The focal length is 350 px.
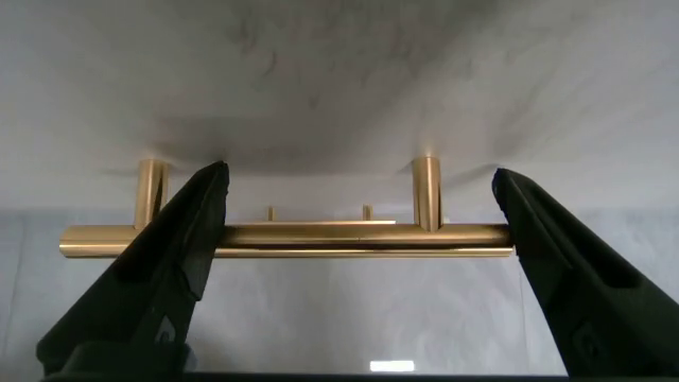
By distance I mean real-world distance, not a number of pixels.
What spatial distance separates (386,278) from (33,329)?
1.703 feet

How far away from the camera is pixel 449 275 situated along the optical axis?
1.753 ft

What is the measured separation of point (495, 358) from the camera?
50.2cm

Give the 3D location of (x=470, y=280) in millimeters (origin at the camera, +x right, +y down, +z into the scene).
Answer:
(204, 143, 534)

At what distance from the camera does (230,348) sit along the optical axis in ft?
1.626

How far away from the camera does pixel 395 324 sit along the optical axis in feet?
1.689

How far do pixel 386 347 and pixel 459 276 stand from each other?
15.4 centimetres

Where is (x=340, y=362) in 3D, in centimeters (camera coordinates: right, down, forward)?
(0.3, 25.4, 50.4)

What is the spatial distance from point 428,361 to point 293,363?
19.6cm

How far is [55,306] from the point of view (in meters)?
0.503

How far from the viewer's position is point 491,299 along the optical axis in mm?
527

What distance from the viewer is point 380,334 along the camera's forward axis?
1.676 feet

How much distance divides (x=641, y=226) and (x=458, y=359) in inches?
14.77

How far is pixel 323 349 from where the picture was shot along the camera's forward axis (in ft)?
1.661

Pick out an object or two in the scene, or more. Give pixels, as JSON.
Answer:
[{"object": "drawer handle", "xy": [288, 236]}]
